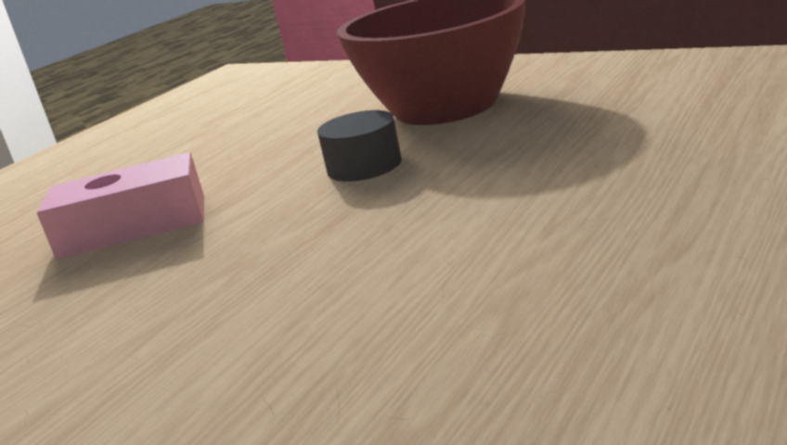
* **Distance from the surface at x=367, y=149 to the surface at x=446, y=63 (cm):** 7
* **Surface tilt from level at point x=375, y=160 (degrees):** 90
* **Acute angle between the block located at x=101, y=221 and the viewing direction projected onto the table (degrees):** 83
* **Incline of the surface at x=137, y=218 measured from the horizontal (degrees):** 90
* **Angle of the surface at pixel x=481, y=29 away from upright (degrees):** 8
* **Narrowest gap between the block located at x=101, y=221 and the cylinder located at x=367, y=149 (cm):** 6
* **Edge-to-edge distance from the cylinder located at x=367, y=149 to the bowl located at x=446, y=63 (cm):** 2
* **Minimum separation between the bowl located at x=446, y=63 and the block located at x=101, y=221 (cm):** 10
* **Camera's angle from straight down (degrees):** 65
